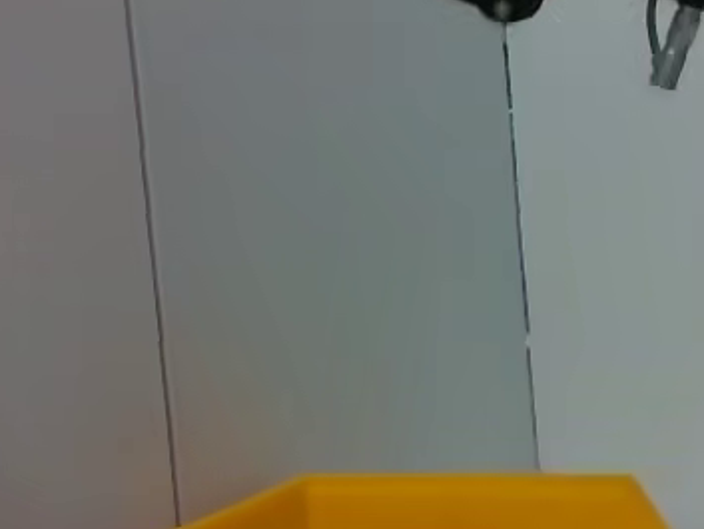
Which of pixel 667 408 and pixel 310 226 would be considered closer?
pixel 310 226

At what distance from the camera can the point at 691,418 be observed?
0.88m

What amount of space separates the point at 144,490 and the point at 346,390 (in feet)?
0.57

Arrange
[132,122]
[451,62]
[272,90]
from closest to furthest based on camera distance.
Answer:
[132,122], [272,90], [451,62]

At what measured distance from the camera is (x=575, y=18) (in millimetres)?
902

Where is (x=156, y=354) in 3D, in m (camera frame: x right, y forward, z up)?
(-0.094, 0.591, -0.043)

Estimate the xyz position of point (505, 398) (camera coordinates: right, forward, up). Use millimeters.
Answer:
(115, 899, -100)

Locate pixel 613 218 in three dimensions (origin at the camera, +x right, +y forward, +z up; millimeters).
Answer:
(194, 896, 34)

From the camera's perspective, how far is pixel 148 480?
58.2cm

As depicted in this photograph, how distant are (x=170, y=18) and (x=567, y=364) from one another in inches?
17.37

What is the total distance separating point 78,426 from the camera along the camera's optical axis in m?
0.55

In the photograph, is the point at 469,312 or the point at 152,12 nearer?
the point at 152,12

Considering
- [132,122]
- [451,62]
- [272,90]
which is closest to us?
[132,122]

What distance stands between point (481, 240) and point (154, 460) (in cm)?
36.6

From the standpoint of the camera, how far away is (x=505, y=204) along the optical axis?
3.008 ft

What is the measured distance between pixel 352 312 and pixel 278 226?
0.09 meters

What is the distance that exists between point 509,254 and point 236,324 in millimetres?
330

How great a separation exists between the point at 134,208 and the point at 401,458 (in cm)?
27.4

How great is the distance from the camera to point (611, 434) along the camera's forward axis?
905 millimetres

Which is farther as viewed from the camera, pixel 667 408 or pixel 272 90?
pixel 667 408

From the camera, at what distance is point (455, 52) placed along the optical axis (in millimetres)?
864

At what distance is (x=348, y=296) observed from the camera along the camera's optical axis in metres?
0.73

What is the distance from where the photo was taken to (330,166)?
72.3 centimetres
